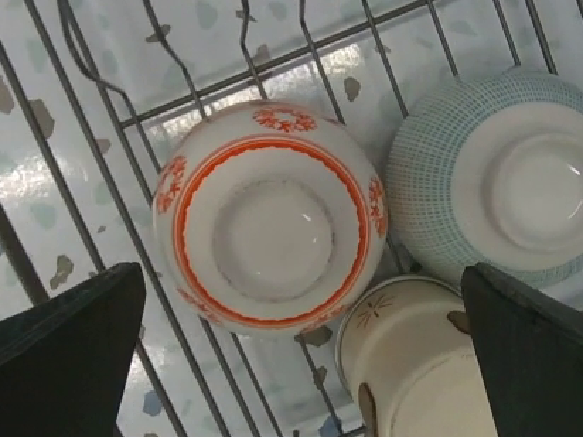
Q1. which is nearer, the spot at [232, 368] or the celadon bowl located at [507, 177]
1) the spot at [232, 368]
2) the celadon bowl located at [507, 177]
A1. 2)

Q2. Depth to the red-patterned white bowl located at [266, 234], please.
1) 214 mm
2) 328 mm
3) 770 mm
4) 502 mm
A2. 1)

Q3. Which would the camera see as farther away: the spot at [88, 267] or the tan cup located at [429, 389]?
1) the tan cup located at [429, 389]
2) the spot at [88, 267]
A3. 2)

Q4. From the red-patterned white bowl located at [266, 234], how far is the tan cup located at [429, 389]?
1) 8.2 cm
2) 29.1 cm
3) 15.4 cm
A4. 1)

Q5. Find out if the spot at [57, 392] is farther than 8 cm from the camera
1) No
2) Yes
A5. 2)

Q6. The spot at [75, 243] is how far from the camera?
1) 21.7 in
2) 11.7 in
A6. 2)

